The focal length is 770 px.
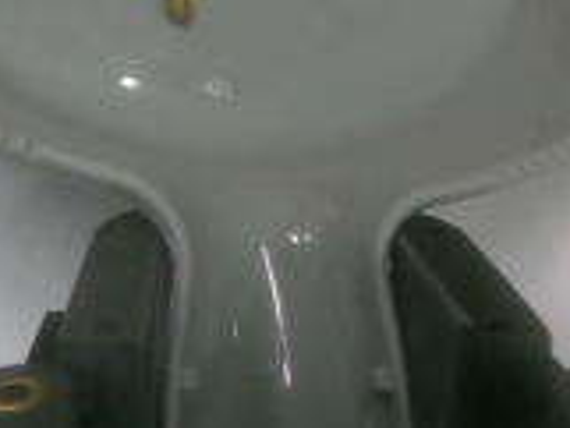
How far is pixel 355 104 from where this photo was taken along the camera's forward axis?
123 millimetres

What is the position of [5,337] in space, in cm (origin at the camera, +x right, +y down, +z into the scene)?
(-4.3, 1.9, 11.4)

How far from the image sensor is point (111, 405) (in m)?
0.073

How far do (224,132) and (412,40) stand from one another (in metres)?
0.041

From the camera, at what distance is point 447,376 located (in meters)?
0.078

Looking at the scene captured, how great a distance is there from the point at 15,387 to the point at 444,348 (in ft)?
0.139

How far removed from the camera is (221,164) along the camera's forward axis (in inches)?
4.23

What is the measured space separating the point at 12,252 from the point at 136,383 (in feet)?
0.180

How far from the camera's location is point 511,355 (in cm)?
7.5

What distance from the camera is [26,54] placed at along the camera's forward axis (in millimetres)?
115

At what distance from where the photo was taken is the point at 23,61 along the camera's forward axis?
4.50 inches

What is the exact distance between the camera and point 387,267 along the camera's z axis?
97mm

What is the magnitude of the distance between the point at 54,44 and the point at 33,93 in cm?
1.1

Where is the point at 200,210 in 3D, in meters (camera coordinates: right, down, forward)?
(-0.011, 0.000, 0.098)

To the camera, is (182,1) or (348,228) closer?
(348,228)

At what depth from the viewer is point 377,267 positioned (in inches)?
3.79

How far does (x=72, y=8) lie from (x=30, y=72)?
0.015 meters

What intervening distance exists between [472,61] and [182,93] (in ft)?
0.166

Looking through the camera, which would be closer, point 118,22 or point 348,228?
point 348,228

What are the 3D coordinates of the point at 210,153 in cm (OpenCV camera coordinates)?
(-1.1, -0.9, 10.9)
